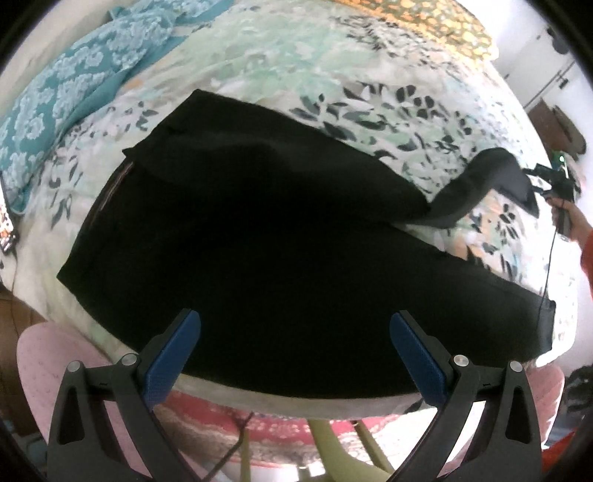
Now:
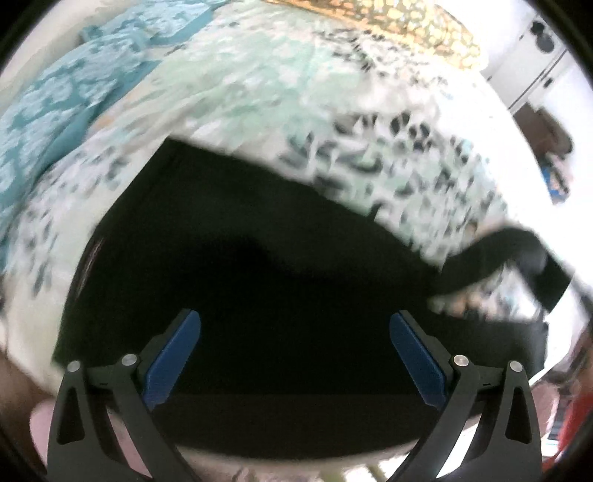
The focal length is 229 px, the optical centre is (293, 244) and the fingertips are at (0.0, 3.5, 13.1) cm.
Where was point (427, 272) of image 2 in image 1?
[425, 208]
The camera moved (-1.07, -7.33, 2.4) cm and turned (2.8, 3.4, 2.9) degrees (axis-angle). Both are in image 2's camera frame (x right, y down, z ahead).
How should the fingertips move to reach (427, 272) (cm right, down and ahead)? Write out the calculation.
Match in image 1: (425, 208)
Lens distortion: too large to triangulate
Depth ≈ 27.1 cm
Right of the camera ≈ 18.2 cm
Down from the camera ≈ 3.8 cm
Offset = (right, down, depth) − fingertips = (18.2, 3.8, 27.1) − (0.0, 3.5, 13.1) = (18.2, 0.3, 14.0) cm
Between the fingers? no
